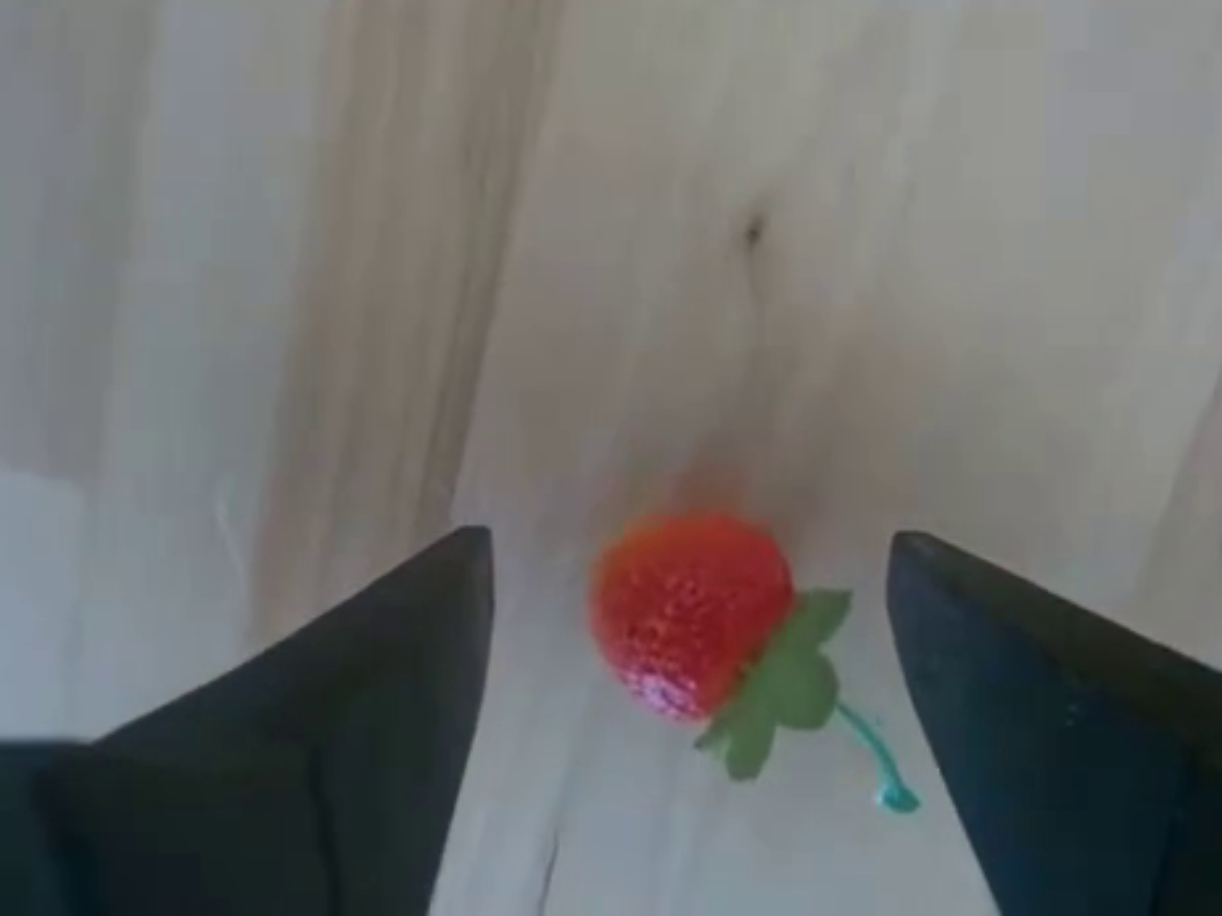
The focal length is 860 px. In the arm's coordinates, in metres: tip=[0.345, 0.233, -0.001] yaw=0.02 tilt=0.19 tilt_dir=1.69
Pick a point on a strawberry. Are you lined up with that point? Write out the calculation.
Strawberry: pixel (690, 608)
Where the gripper would land: (707, 587)
Offset right in the image ≈ -0.003 m
Offset up in the image ≈ -0.001 m
Image right, in the arm's axes = (cos(yaw), sin(yaw)) = (cos(0.02), sin(0.02)) = (1.000, 0.020)
Image up, in the arm's axes = (-sin(yaw), cos(yaw)) = (-0.020, 1.000)
Move = offset right × image right + offset up × image up = -0.003 × (1.000, 0.020) + (-0.001) × (-0.020, 1.000) = (-0.003, -0.001) m
Target = tip + move = (0.345, 0.233) + (-0.003, -0.001) = (0.342, 0.232) m
Length of the move = √((-0.003)² + (-0.001)²) = 0.003 m
Lined up (within 0.02 m)? 0.003 < 0.02, so yes
